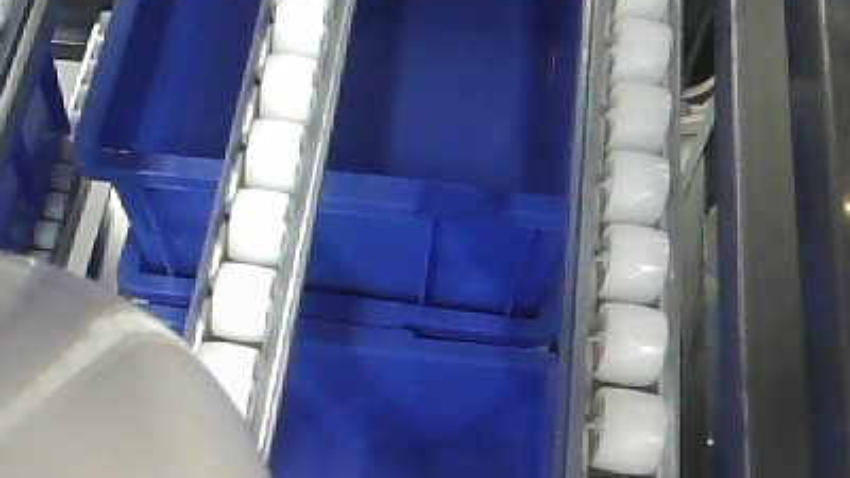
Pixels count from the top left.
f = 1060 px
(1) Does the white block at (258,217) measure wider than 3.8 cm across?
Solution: no
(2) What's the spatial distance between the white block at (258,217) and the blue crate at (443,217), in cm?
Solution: 28.1 cm
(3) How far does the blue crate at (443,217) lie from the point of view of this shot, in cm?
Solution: 67.9 cm
